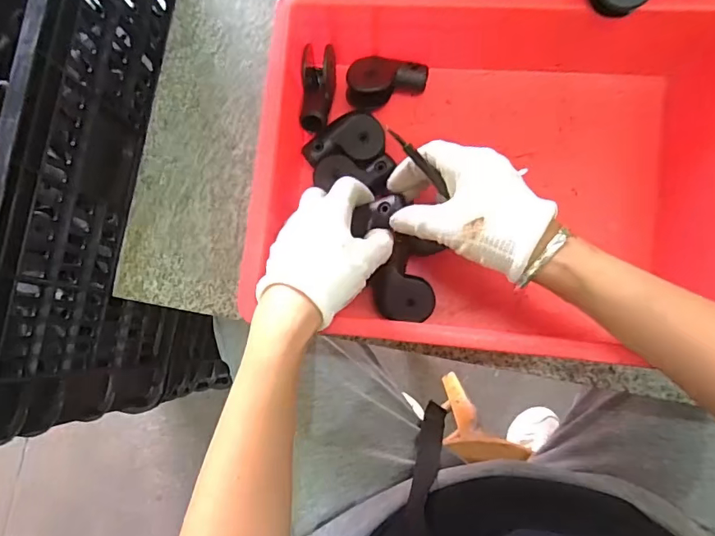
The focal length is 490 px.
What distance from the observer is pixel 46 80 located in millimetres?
359

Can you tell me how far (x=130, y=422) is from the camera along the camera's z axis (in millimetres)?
1168

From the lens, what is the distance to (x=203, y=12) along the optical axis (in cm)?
49.6

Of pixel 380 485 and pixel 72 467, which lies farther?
pixel 72 467

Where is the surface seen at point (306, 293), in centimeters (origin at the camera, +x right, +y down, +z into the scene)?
(-3.3, 1.7, 30.7)

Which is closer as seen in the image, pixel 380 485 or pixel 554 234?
pixel 554 234

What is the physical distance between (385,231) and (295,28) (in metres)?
0.178

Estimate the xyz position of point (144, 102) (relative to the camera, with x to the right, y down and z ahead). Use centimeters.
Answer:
(-21.6, -16.5, 49.6)

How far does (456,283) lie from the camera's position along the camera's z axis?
443 mm

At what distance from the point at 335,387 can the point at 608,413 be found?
287mm

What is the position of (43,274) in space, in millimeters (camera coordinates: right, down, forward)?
(-261, 6, 393)

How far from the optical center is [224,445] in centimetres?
30.5

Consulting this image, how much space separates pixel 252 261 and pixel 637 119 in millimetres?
350

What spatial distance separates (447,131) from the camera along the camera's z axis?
0.455m

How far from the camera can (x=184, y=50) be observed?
0.491 metres

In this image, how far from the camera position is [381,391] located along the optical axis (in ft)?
1.752

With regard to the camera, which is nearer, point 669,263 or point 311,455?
point 669,263

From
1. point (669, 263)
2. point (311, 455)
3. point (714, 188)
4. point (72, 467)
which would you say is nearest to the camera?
point (714, 188)

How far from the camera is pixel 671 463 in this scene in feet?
1.569

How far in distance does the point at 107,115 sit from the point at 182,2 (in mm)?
144

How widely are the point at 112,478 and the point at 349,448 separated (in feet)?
3.171

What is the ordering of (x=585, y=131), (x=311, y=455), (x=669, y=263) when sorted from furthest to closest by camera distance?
(x=311, y=455) → (x=585, y=131) → (x=669, y=263)

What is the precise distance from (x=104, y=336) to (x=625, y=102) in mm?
534
